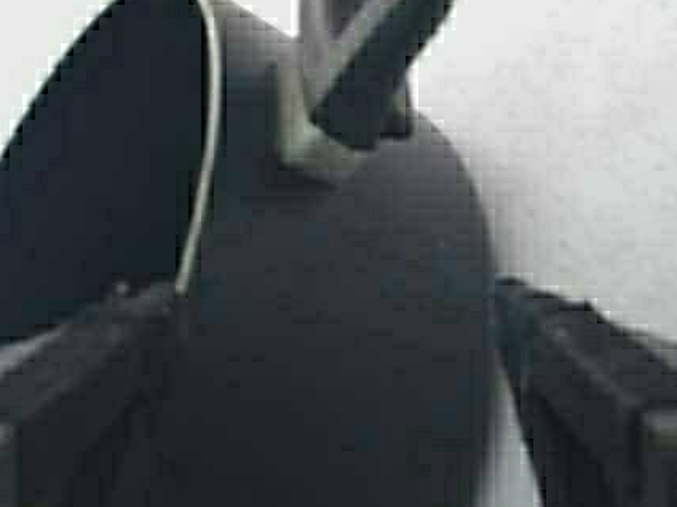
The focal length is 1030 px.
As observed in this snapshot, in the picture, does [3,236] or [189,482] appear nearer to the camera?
[189,482]

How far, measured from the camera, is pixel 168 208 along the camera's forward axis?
1.352 feet

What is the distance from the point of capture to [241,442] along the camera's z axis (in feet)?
0.689

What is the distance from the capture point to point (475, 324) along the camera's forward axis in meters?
0.256

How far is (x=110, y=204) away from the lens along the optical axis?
405mm

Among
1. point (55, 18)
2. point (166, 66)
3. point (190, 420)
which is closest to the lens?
point (190, 420)

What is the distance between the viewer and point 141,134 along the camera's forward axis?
38.8cm

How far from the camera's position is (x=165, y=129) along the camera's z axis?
0.388 m

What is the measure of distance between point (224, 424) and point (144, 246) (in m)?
0.220

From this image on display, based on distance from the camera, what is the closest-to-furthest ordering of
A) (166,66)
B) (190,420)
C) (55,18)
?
1. (190,420)
2. (166,66)
3. (55,18)

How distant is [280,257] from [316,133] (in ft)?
0.106

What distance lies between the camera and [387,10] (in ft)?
0.671

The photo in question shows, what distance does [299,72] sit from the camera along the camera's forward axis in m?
0.253

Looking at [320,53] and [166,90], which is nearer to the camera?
[320,53]

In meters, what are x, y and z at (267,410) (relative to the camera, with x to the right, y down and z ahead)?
(-0.014, 0.032, 0.211)

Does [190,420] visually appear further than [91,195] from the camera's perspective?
No

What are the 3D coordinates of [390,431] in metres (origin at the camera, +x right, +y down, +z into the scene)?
(0.012, 0.039, 0.229)

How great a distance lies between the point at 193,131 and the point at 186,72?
0.031 m

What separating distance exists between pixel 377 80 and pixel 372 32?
0.014 m

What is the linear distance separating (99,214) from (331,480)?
0.703ft

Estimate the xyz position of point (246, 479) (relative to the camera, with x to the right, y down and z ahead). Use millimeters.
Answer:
(-19, 47, 214)

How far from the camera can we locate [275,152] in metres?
0.237
